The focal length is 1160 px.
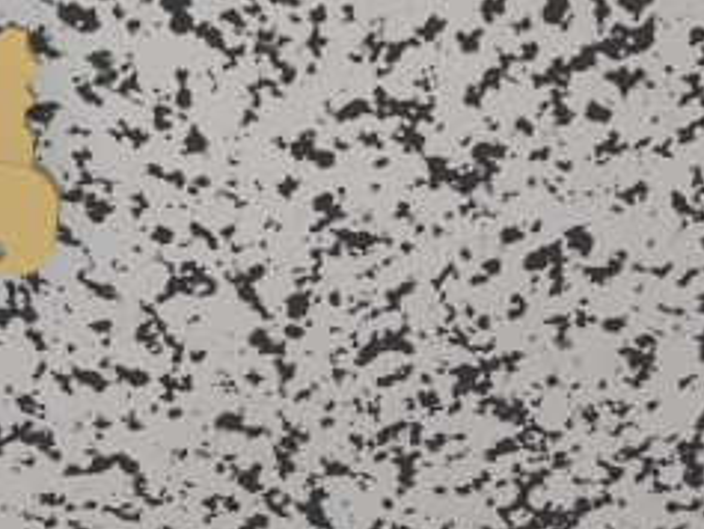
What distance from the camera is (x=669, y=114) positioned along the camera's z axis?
0.188 meters

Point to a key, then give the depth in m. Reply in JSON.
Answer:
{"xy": [1, 173], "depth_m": 0.179}

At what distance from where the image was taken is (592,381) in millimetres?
207

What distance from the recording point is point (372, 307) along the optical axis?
0.198 m

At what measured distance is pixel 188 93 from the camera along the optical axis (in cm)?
18.1

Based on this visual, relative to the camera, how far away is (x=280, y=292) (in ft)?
0.641

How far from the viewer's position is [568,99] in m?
0.186

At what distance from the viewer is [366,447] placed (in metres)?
0.209
